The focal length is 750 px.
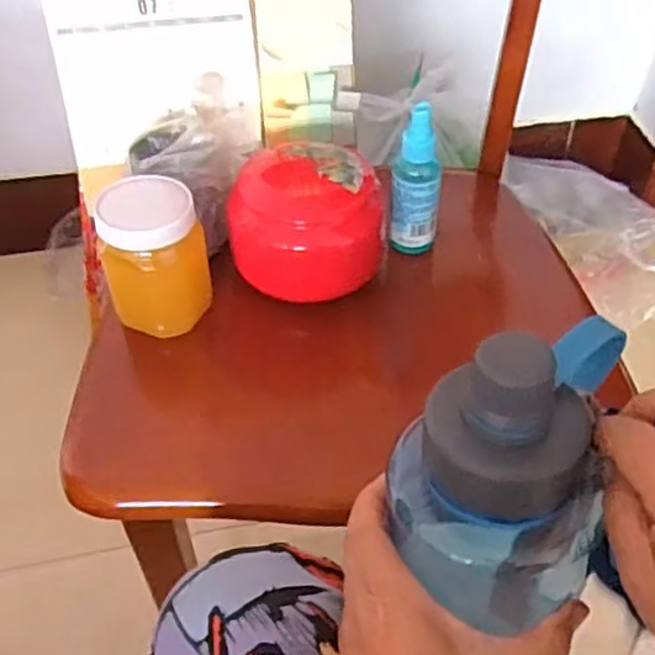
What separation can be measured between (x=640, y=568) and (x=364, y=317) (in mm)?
351

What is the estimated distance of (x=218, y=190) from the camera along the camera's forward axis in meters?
0.634

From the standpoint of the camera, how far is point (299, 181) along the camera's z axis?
0.580m

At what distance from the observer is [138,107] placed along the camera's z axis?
0.671m

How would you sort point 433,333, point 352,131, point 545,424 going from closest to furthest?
point 545,424 → point 433,333 → point 352,131

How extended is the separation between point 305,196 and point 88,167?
0.228 meters

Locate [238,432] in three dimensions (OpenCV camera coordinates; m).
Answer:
(-0.064, 0.076, 0.540)

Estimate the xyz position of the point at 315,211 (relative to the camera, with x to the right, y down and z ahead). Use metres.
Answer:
(-0.010, -0.090, 0.591)

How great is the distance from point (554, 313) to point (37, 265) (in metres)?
0.851

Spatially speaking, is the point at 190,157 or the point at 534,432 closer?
the point at 534,432

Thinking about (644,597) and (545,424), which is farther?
(545,424)

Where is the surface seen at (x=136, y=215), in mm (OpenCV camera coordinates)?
(-137, -80, 547)

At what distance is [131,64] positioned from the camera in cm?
65.2

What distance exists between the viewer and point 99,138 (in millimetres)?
676

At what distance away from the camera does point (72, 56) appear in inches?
24.98

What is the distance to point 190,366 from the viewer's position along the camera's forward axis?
59.0 centimetres

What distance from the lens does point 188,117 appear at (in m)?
0.632

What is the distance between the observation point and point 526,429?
1.063 feet

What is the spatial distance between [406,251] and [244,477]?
0.891ft

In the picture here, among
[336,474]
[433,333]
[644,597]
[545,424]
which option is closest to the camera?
[644,597]

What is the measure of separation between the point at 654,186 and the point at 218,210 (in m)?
0.927

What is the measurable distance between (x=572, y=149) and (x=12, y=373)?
40.91 inches

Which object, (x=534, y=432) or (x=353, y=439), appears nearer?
(x=534, y=432)
